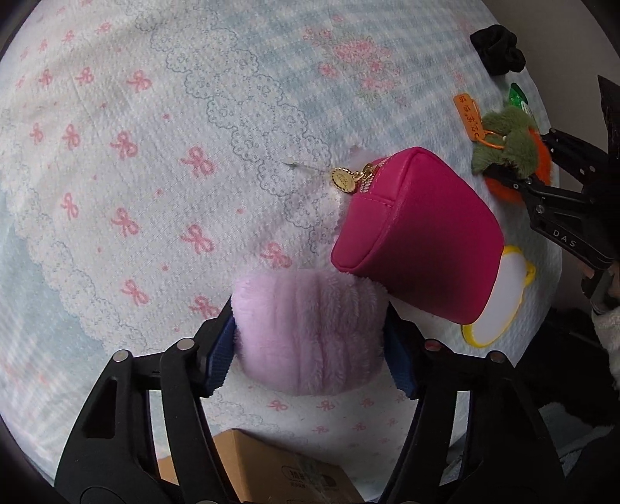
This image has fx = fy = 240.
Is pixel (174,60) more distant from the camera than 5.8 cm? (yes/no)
yes
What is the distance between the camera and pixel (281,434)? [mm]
148 mm.
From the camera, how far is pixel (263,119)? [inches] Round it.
4 in, roughly.
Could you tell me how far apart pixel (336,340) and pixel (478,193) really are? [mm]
My estimate is 166 mm.
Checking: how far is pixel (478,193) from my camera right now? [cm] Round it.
Roughly 16 cm from the viewpoint.
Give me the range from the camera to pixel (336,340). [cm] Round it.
Its depth is about 8 cm.
